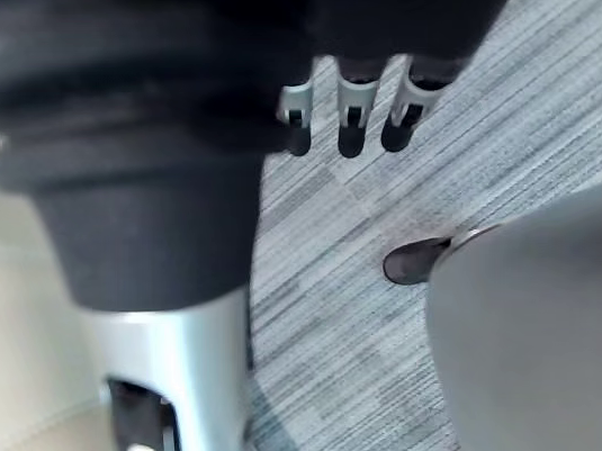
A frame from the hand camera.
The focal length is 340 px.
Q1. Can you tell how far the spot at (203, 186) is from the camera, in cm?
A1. 5.7 cm.

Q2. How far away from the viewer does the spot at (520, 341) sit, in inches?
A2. 6.1 in.

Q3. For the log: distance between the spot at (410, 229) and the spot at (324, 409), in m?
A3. 0.335 m.

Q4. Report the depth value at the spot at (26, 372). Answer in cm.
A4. 31.4 cm.

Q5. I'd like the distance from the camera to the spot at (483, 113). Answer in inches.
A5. 22.9 in.

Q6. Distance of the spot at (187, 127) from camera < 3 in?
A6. Yes.

